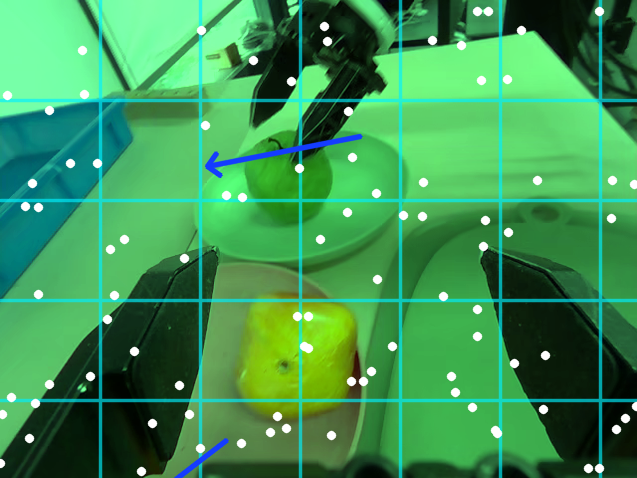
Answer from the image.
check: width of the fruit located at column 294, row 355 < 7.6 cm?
Yes

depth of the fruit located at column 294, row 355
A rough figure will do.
I'd estimate 19 cm.

